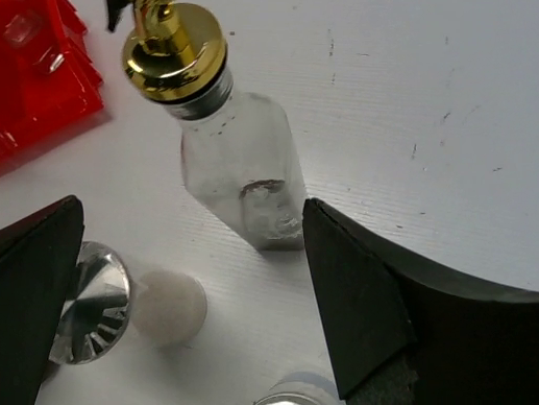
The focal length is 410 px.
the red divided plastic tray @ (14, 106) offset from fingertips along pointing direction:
0.27 m
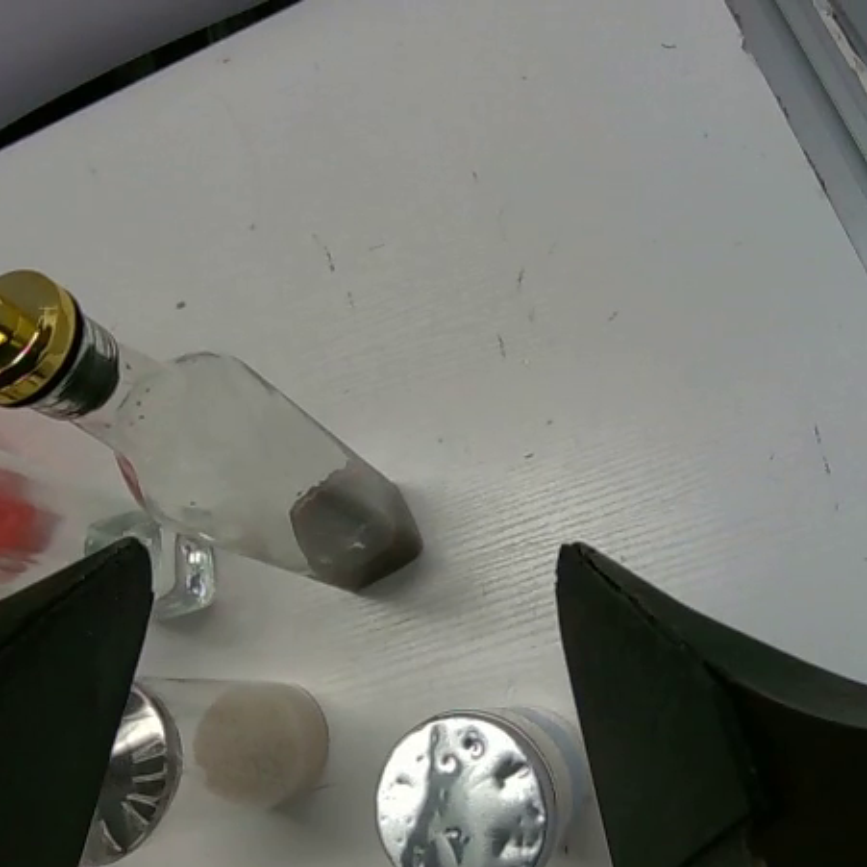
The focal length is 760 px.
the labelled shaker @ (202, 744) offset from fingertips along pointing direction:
0.02 m
